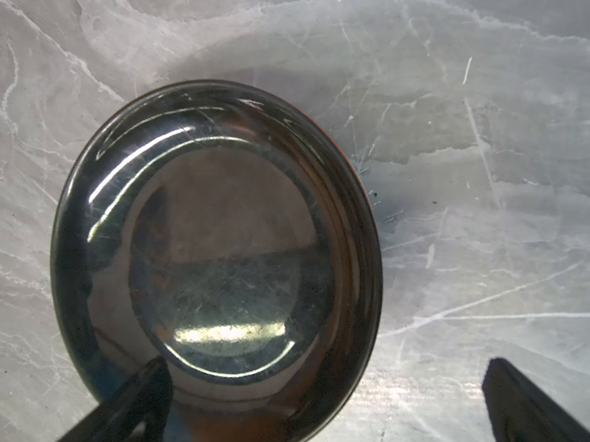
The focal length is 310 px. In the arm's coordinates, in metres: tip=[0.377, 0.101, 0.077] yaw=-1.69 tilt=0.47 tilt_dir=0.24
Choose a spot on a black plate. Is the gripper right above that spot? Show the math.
Black plate: at (218, 266)
Where the gripper would land: (343, 326)
Error right in the picture ≈ -0.063 m
Error up in the picture ≈ 0.019 m
Picture right, in the arm's axes = (cos(yaw), sin(yaw)) = (cos(-1.69), sin(-1.69)) = (-0.119, -0.993)
Picture up, in the arm's axes = (-sin(yaw), cos(yaw)) = (0.993, -0.119)
Move = error right * picture right + error up * picture up = -0.063 * (-0.119, -0.993) + 0.019 * (0.993, -0.119) = (0.026, 0.060) m
Target = tip + move = (0.377, 0.101) + (0.026, 0.060) = (0.403, 0.161) m
Distance to move = sqrt(0.026^2 + 0.060^2) = 0.065 m
Lined up (within 0.02 m)? 0.065 >= 0.02, so no
